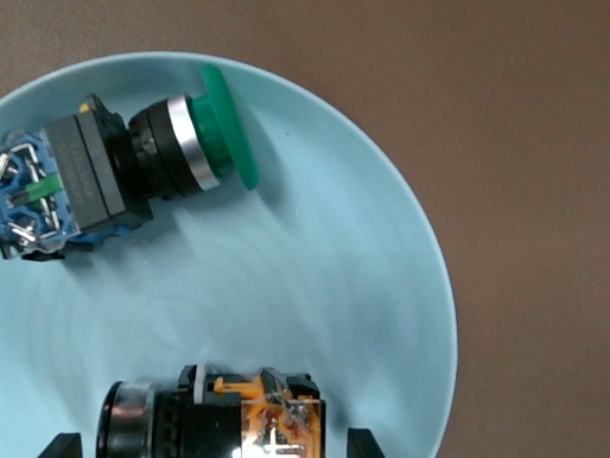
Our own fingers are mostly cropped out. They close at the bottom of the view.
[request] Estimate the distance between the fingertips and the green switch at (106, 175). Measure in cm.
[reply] The gap is 9.9 centimeters.
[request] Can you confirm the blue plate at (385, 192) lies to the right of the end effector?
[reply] Yep.
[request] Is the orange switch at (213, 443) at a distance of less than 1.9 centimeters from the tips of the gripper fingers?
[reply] Nope.
